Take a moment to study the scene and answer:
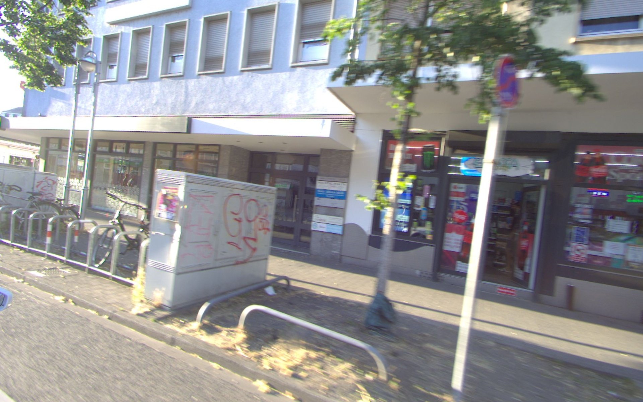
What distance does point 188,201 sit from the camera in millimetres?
4053

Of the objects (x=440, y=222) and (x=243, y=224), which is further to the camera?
(x=440, y=222)

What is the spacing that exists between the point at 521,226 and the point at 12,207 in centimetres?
1066

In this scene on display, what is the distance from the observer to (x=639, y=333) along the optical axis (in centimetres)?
531

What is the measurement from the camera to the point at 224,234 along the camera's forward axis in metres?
4.70

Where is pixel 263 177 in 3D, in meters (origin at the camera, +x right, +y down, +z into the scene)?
(-2.10, -1.12, 11.65)

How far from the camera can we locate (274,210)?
5817 millimetres

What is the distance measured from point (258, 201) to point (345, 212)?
3.39m

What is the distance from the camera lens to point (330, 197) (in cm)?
851

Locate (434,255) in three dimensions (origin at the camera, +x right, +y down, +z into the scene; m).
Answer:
(2.50, 0.98, 7.43)

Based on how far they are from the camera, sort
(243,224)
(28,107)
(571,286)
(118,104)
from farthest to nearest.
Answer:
(28,107) > (118,104) > (571,286) > (243,224)

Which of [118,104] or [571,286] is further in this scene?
[118,104]

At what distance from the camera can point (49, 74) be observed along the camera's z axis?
879cm

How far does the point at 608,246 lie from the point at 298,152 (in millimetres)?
7323

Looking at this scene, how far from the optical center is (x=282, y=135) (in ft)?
24.3

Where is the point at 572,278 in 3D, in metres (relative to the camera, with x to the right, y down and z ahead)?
(4.76, 1.25, 6.30)

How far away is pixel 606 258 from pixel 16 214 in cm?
1163

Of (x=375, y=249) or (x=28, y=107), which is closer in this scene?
(x=375, y=249)

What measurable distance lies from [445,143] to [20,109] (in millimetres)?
18875

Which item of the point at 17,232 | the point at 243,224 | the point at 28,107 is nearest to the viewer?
the point at 243,224

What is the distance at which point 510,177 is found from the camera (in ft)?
22.1

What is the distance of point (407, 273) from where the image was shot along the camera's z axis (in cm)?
767

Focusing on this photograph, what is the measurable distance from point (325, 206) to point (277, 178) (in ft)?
8.23
